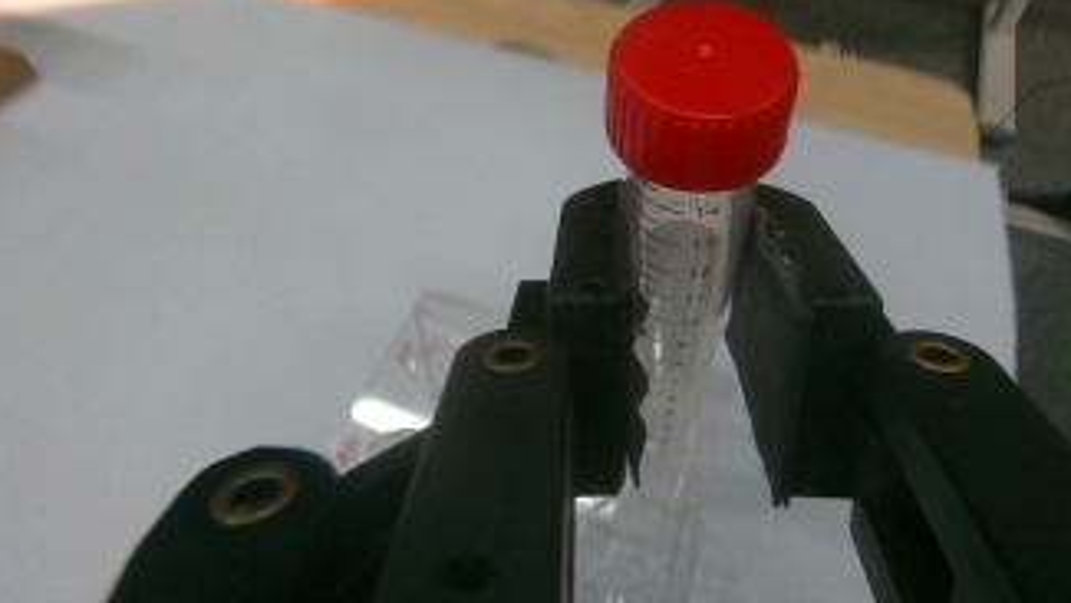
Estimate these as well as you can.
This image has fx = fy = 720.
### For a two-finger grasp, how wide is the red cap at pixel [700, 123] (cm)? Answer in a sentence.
The estimated width of the red cap at pixel [700, 123] is 1.6 centimetres.

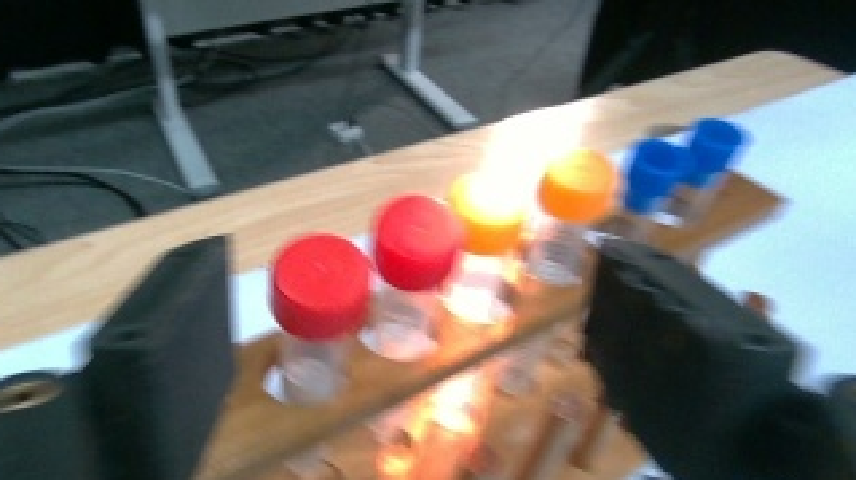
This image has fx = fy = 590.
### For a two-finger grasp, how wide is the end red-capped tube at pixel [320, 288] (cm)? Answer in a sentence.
The estimated width of the end red-capped tube at pixel [320, 288] is 2.0 centimetres.

